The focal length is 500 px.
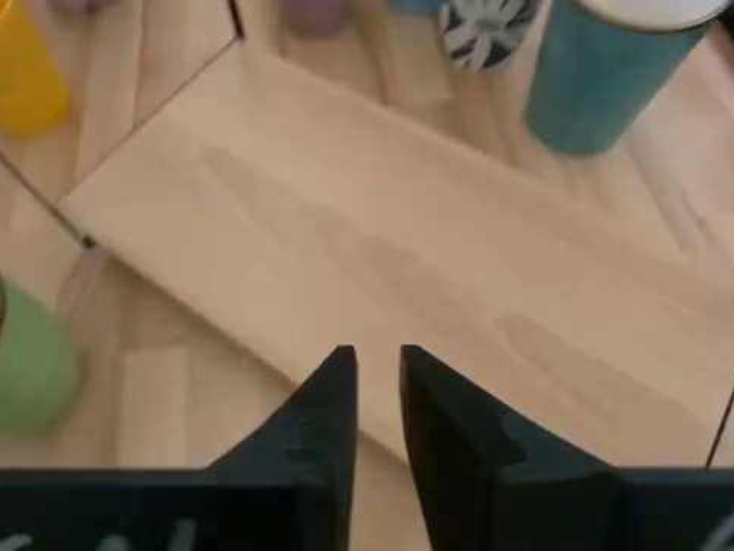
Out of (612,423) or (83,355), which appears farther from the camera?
(83,355)

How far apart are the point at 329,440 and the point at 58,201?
0.338 metres

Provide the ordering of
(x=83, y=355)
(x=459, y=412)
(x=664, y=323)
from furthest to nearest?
(x=83, y=355)
(x=664, y=323)
(x=459, y=412)

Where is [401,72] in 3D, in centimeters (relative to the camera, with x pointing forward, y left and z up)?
(43.7, -3.0, 17.8)

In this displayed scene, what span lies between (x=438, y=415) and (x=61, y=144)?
44.0cm

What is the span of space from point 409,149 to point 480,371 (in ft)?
0.534

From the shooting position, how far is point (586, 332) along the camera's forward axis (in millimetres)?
279

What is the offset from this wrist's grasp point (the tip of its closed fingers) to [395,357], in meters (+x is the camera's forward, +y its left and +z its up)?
(0.160, -0.011, -0.025)

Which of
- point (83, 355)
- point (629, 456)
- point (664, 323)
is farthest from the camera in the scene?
point (83, 355)

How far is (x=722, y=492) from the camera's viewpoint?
0.036 meters

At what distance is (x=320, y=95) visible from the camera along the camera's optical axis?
367 millimetres

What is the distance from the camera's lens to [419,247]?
0.306 metres

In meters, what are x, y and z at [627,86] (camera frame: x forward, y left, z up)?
(0.332, -0.170, 0.123)

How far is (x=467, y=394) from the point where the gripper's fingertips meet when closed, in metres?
0.031

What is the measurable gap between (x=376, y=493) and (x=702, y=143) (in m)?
0.365

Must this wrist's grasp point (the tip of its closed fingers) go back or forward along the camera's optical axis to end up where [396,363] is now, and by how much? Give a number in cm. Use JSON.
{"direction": "forward", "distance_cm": 15.9}

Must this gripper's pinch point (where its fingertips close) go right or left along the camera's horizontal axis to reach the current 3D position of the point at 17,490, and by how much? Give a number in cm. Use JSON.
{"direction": "left", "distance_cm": 2.7}

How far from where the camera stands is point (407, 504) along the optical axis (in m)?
0.277

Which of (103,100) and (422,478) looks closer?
(422,478)

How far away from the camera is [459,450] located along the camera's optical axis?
0.231ft

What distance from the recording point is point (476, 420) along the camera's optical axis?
71 millimetres

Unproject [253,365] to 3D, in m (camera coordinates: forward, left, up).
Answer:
(0.315, 0.074, -0.058)

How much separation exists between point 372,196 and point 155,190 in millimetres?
146

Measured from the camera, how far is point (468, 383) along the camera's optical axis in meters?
0.086

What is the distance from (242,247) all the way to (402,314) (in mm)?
109

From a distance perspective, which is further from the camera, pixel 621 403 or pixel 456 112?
pixel 456 112

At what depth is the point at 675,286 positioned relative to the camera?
0.295 m
